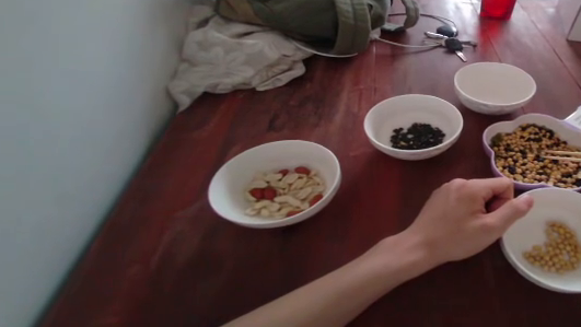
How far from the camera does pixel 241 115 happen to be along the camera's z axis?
55.4 cm

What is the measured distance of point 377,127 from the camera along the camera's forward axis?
17.07 inches

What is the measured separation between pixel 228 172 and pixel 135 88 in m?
0.227

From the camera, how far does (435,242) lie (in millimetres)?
311

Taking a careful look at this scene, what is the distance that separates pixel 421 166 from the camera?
41.9 cm

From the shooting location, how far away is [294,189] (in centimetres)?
43.1

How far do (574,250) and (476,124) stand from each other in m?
0.240

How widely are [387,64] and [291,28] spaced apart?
0.165 meters

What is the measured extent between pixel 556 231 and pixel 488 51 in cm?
43.9

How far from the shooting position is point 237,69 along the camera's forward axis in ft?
1.847

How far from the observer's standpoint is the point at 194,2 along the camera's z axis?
627mm

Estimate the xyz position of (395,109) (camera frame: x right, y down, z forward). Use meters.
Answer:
(0.117, -0.084, 0.423)

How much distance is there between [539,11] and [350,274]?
2.562 ft

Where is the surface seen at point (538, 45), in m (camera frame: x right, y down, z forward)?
(0.434, -0.284, 0.508)

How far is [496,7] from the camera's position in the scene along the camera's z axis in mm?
566

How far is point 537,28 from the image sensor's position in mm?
547

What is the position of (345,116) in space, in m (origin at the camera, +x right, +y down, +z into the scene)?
(0.068, -0.083, 0.504)

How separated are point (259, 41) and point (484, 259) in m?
0.488
